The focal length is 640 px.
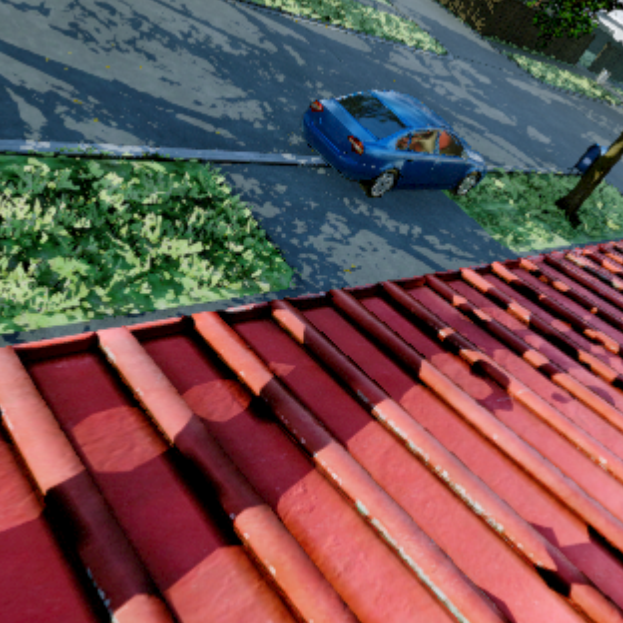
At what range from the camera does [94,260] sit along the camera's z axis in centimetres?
684

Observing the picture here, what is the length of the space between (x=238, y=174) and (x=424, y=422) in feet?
27.9

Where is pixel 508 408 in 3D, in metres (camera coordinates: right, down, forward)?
(0.53, 0.25, 1.73)

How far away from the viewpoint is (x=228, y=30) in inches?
546

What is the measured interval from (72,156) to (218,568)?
7.99 metres

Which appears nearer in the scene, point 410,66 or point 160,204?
point 160,204

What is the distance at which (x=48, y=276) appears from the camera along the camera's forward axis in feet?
21.3

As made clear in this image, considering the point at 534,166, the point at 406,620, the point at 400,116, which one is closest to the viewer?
the point at 406,620

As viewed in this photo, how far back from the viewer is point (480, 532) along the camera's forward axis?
1.32m

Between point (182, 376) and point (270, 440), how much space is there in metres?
0.24

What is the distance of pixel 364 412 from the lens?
152 cm

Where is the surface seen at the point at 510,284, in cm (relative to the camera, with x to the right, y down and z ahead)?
(80, -12, 250)

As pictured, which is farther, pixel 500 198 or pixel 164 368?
pixel 500 198

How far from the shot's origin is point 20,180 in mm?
7135

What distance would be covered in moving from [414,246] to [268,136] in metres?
3.24

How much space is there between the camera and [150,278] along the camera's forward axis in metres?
7.08

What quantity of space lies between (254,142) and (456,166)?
13.1 feet

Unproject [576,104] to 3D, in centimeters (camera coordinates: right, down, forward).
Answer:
(1248, -977, 2803)

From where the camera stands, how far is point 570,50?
119 feet

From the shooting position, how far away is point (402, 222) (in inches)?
424

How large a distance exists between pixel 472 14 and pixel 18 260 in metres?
30.1

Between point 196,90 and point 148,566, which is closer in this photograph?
point 148,566

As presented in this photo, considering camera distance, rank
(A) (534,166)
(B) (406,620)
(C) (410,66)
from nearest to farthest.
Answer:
(B) (406,620) < (A) (534,166) < (C) (410,66)
